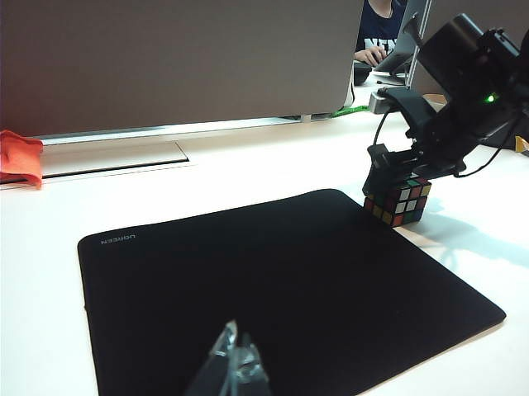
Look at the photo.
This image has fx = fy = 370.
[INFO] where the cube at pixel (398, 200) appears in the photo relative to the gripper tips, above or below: Above
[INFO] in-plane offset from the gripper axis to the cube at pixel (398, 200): Right: 167 mm, down: 154 mm
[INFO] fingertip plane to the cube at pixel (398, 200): 352 mm
